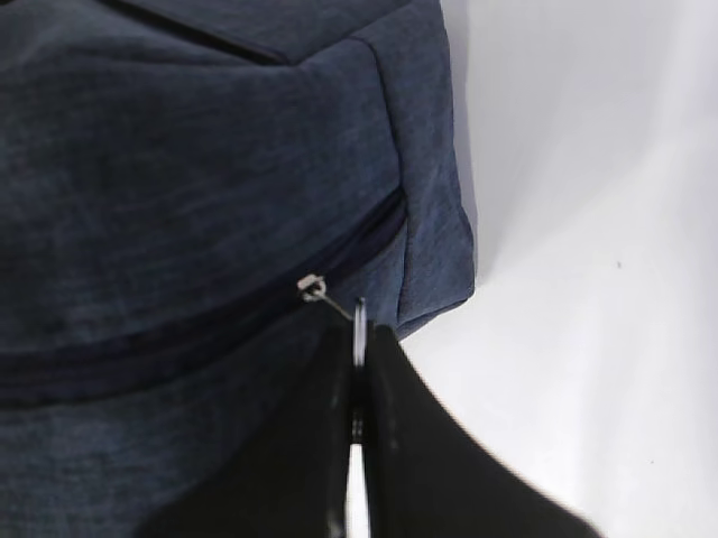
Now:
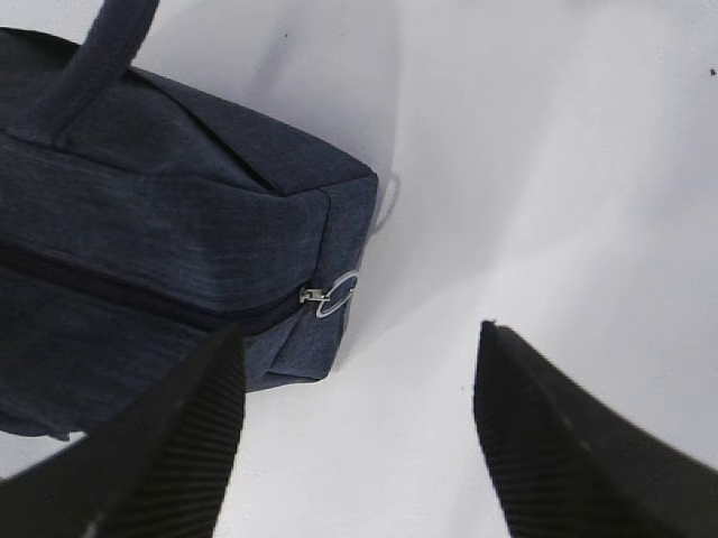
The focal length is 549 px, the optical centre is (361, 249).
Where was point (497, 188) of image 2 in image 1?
out of view
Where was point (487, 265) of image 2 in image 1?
[628, 83]
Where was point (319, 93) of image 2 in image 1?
out of view
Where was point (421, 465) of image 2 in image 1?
[578, 371]
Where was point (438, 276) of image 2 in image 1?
[555, 119]
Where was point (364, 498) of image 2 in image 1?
[511, 420]
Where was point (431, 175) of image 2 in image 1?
out of view
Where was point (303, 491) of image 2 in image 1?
hidden
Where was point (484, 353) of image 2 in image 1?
on the gripper
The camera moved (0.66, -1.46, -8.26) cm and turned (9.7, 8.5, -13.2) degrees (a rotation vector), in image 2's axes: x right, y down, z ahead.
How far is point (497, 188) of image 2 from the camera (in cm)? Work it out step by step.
In image 1: out of view, so can't triangulate
Depth by eye ≈ 32.6 cm
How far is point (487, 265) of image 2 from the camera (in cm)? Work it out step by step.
In image 1: (628, 83)
Lens distortion: small
Corrected for the turn = (628, 83) rotated by (-9.7, -8.5, 13.2) degrees = (546, 237)
Disparity in x = 546 - 487 = 59 px
Pixels from centre = 546 - 361 = 185 px
Depth = (focal length × move right - pixels from centre × move ahead) / disparity = (549 × 0.66 - 185 × (-8.26)) / 59 = (362.34 - (-1528.1)) / 59 = 1890.44 / 59 = 32.0 cm
